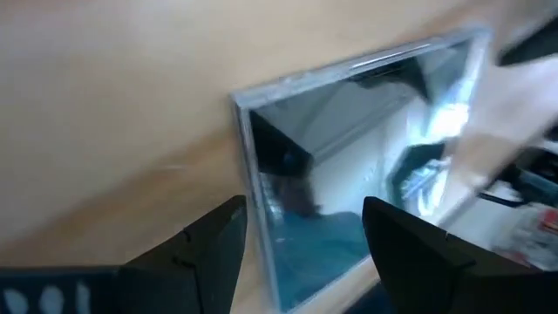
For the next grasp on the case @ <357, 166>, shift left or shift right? Relative to the end effector, the case @ <357, 166> falls on the right.
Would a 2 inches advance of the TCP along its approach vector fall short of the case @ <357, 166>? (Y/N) N.
